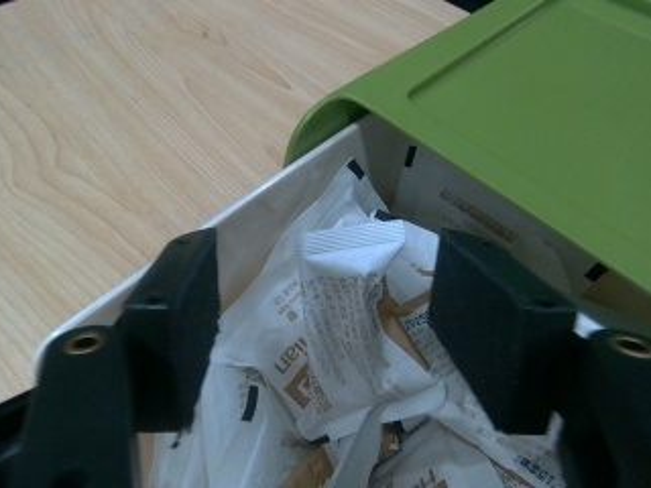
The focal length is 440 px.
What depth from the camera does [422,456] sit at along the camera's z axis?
0.403ft

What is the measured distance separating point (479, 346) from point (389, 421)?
0.183 ft

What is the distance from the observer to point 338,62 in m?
0.338

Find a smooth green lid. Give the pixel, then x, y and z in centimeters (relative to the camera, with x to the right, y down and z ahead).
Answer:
(566,123), at (6.4, -3.2, 12.4)

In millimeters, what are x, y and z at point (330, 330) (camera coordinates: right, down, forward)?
(1, 22, 113)

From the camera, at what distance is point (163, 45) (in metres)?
0.324

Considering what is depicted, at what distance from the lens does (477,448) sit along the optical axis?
0.387 ft

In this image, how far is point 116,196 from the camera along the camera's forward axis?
0.241 m

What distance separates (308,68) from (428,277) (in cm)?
24.3

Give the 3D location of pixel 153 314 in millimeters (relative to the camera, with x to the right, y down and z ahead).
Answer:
(-26, 10, 63)

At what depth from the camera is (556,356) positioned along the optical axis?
0.071 meters

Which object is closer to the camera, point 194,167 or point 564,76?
point 564,76

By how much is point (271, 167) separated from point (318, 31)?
6.18 inches

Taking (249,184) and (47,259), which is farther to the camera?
(249,184)

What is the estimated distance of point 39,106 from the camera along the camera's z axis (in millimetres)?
273

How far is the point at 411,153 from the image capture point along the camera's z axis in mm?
155

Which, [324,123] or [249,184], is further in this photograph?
[249,184]

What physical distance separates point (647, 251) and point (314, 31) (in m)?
0.322
